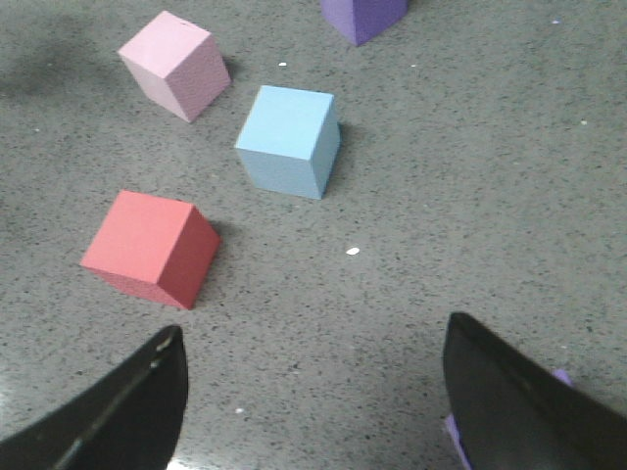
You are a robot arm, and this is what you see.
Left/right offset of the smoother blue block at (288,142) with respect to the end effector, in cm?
2.1 cm left
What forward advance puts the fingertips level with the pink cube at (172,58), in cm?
33.4 cm
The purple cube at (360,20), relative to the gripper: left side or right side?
Right
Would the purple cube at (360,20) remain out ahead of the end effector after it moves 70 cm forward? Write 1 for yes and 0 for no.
0
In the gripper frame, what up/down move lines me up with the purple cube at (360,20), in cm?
9.0 cm up
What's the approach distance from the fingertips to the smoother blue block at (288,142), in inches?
9.8 in
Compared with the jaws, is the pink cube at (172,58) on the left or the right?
Left
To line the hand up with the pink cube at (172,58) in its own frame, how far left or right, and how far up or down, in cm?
12.2 cm left, 5.8 cm up
